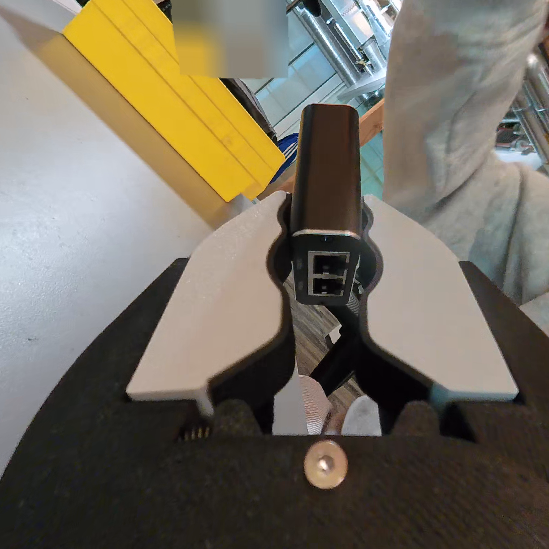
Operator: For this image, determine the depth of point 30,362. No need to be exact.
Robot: around 13 centimeters
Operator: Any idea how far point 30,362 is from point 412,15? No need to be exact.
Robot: around 25 centimeters
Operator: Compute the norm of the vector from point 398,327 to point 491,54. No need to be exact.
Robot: around 21 centimeters
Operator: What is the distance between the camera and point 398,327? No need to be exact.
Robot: around 7 centimeters
